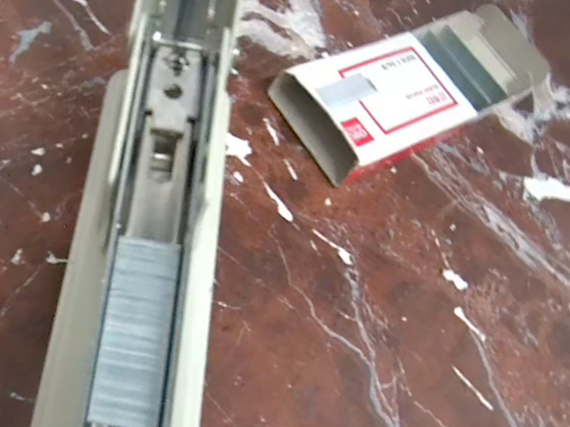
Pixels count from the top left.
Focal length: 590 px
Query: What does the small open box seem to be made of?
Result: It seems to be made of thin printed cardboard.
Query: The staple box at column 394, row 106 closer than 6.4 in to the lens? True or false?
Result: false
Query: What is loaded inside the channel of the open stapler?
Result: a strip of staples
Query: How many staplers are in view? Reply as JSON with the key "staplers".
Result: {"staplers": 1}
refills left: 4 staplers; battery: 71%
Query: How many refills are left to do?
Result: 4 staplers
